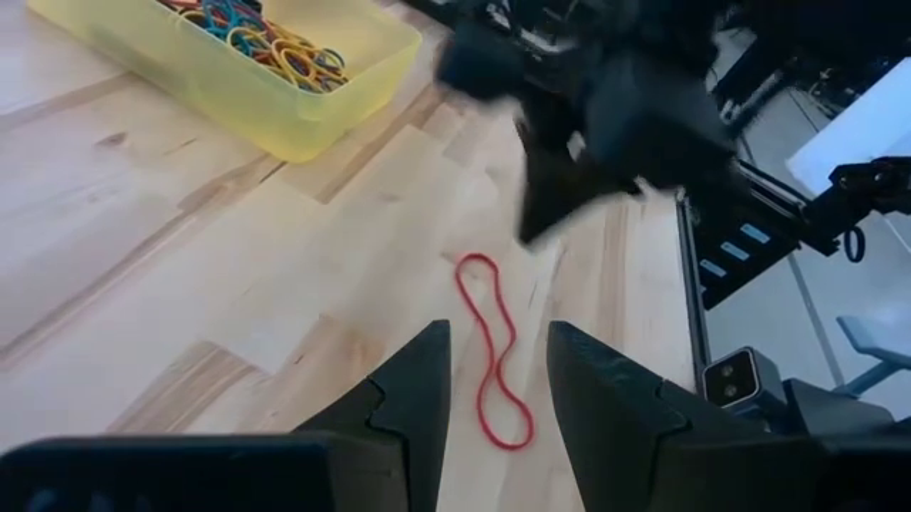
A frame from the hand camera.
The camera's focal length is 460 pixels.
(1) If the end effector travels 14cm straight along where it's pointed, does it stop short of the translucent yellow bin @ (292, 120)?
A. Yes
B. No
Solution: A. Yes
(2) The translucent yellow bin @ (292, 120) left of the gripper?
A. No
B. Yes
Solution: B. Yes
